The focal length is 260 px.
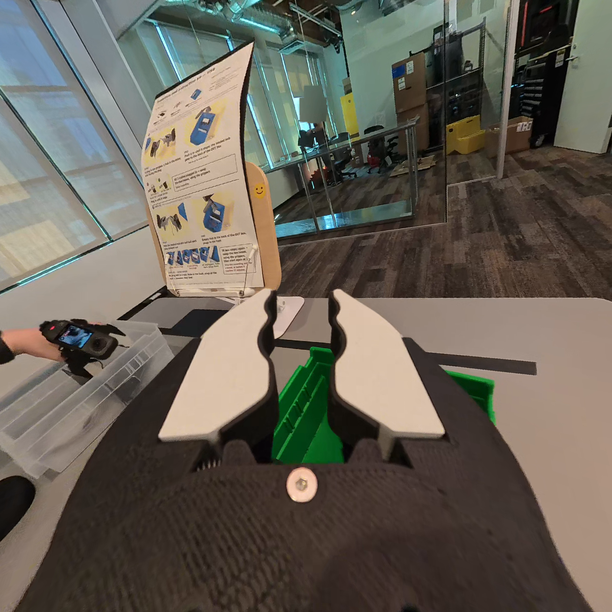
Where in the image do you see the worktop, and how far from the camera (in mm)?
(529, 331), 404 mm

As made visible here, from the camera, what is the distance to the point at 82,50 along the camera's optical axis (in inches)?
100.96

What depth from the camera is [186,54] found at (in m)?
3.650

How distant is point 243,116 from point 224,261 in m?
0.247

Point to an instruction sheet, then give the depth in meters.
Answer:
[202, 172], 0.470 meters

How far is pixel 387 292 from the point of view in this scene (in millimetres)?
1839

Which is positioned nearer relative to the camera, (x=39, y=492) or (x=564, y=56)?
(x=39, y=492)

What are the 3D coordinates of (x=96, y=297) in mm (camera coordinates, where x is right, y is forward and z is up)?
(-2160, 2651, 87)

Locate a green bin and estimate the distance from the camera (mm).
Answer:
[298,414], 333 mm

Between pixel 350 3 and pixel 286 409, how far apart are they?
7241mm

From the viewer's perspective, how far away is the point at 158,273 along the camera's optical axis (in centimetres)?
322.9

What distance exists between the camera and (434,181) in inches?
147.09

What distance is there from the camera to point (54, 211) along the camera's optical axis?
2427mm

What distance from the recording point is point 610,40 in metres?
2.471

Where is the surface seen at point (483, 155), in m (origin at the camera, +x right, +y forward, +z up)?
(2.787, 4.042, 2.371)

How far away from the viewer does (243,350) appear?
8.9 cm

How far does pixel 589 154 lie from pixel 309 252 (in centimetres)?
325.7

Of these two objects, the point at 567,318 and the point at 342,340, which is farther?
the point at 567,318

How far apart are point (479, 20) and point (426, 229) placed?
4373 mm
